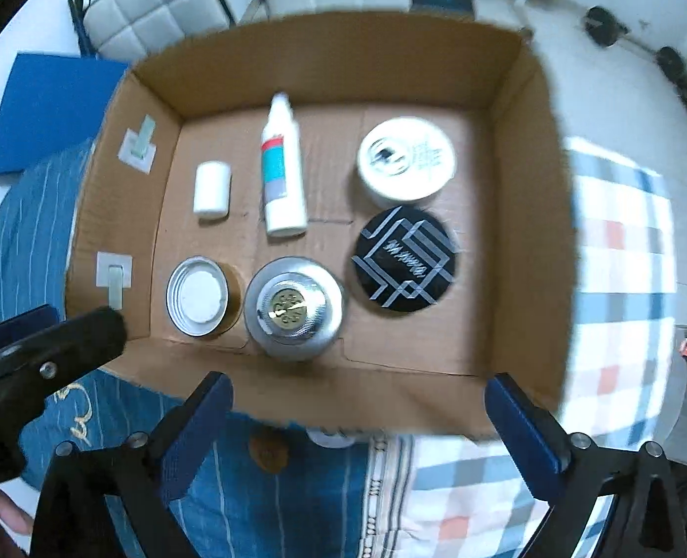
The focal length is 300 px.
[request] Estimate the camera's range to the black patterned lid seen at 405,259.
[1] 0.19 m [2] 0.39 m [3] 0.27 m
[reply] 1
[request] What's the depth of the spray bottle seen at 284,175 in this frame?
[1] 0.13 m [2] 0.34 m [3] 0.21 m [4] 0.55 m
[reply] 3
[request] What's the distance from my viewpoint to the cardboard box seen at 528,229?
[1] 0.17 m [2] 0.10 m
[reply] 1
